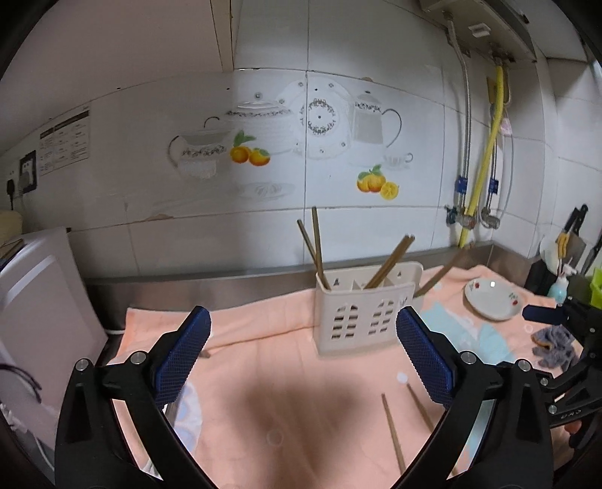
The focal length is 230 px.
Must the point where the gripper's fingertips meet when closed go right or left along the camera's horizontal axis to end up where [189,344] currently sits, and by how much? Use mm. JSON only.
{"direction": "left", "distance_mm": 49}

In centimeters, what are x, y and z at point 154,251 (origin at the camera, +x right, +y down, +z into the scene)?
(-27.2, 1.4, 36.1)

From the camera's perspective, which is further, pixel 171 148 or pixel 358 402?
pixel 171 148

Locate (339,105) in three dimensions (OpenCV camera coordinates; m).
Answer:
(0.063, -0.240, 0.351)

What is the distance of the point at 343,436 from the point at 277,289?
27.7 cm

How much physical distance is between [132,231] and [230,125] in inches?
10.10

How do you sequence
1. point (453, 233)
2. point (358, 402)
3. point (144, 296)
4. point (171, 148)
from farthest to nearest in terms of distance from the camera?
1. point (453, 233)
2. point (144, 296)
3. point (171, 148)
4. point (358, 402)

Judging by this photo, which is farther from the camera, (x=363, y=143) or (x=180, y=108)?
(x=363, y=143)

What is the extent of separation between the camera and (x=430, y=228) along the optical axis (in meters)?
0.499

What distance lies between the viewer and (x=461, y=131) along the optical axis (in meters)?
0.426

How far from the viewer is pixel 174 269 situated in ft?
1.257

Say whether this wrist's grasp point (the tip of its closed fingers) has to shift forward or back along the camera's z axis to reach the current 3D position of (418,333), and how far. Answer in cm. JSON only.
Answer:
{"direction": "back", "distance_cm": 4.6}

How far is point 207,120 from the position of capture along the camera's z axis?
0.310m

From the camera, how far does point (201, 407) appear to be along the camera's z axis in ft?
0.812

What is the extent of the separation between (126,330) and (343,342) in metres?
0.416

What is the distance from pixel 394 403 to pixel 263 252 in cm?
33.9

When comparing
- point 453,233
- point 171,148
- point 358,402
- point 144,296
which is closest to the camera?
point 358,402

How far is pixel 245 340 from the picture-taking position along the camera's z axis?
380 millimetres

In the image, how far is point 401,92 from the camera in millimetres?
363

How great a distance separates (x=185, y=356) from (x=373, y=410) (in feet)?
0.984

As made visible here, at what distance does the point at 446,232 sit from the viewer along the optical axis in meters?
0.520

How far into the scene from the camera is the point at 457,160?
1.483 feet

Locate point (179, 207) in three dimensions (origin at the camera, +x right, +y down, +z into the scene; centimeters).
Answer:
(-20.9, -6.1, 34.8)

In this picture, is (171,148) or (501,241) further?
(501,241)

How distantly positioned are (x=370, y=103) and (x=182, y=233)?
1.355 feet

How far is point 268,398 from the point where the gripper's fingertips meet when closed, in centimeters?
24.5

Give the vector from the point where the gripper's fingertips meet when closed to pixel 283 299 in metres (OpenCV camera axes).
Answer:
(-0.035, 0.067, 0.283)
